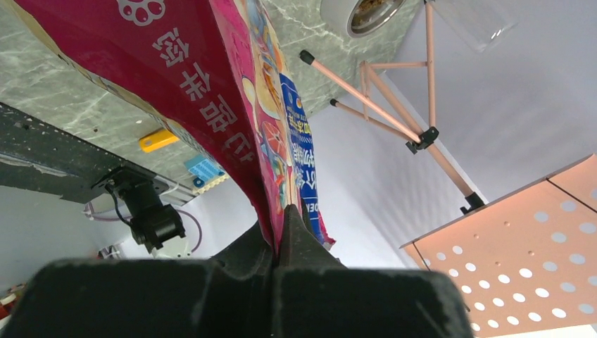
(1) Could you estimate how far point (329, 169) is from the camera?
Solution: 92.7 cm
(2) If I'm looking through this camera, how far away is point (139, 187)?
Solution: 61.1 cm
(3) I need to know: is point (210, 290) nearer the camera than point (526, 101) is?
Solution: yes
